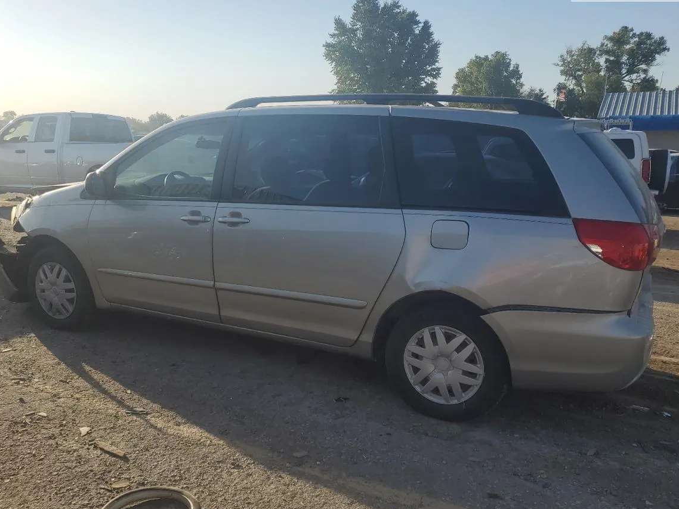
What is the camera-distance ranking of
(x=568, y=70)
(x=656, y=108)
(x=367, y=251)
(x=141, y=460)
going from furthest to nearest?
(x=568, y=70)
(x=656, y=108)
(x=367, y=251)
(x=141, y=460)

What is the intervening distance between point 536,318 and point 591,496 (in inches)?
36.8

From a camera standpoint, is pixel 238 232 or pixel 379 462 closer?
pixel 379 462

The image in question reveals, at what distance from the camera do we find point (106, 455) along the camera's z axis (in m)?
3.28

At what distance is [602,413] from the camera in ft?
13.0

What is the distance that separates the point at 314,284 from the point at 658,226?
2.07 metres

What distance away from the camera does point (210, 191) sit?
446 centimetres

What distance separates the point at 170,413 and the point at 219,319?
89 centimetres

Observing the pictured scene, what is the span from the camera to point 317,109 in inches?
168

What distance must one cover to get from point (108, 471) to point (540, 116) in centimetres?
313

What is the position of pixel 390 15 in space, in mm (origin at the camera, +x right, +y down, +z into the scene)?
(5732, -26909, 70428)

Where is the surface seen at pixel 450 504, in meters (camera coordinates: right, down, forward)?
(0.52, 1.18, 2.94)

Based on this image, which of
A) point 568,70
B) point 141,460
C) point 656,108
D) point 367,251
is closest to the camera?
point 141,460

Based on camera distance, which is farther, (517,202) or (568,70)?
(568,70)

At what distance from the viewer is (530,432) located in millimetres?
3691

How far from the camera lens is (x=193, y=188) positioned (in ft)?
14.9

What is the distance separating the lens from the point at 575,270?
3362mm

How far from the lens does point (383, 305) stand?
383cm

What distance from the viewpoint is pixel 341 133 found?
4.13 m

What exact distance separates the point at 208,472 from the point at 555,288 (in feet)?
6.79

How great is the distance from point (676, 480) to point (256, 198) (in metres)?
2.96

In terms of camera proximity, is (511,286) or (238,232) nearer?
(511,286)

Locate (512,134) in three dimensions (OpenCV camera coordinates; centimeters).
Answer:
(101, -70, 368)
